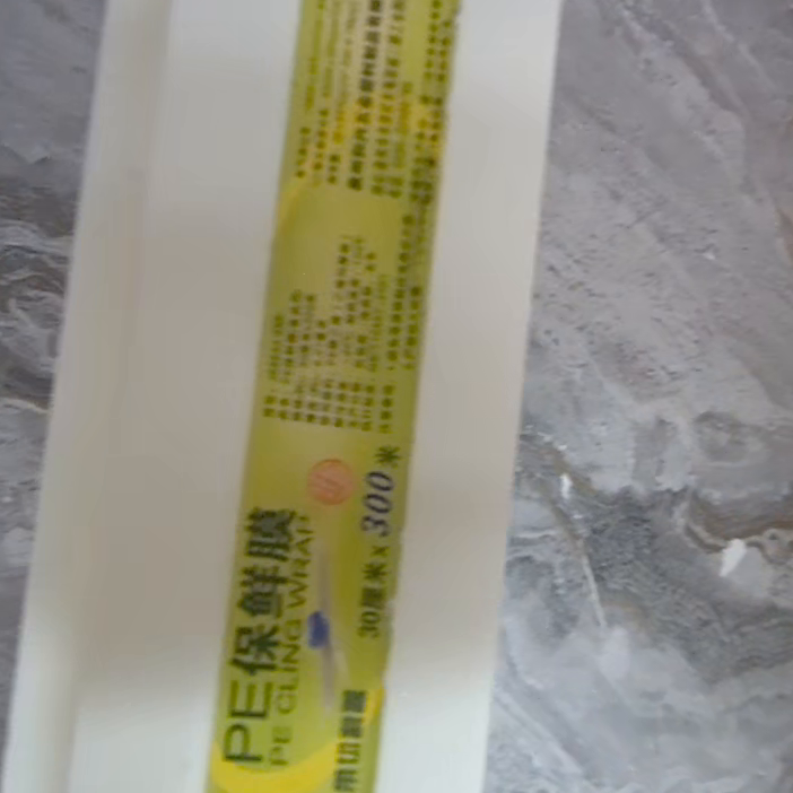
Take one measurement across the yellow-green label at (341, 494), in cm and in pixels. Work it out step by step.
Physical size ≈ 2.9 cm
Edges: (243, 483), (403, 501)
Apparent size = √((403 − 243)² + (501 − 483)²) = 161 px
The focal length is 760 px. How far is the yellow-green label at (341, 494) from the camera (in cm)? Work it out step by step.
Depth = focal length × physical size / apparent size = 760 × 2.9 / 161 = 13.7 cm
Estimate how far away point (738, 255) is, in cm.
25.5
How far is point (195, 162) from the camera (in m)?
0.137
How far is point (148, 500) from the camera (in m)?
0.132
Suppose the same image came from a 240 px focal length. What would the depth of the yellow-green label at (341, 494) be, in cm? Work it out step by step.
Depth = focal length × physical size / apparent size = 240 × 2.9 / 161 = 4.3 cm
